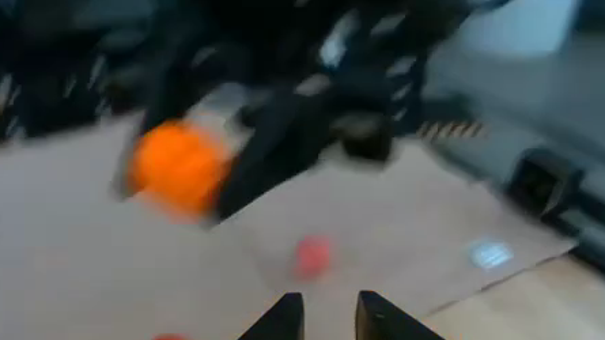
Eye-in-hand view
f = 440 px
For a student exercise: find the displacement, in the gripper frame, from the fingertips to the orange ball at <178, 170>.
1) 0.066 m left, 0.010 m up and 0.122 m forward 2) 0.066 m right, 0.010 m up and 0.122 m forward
1) 0.066 m left, 0.010 m up and 0.122 m forward
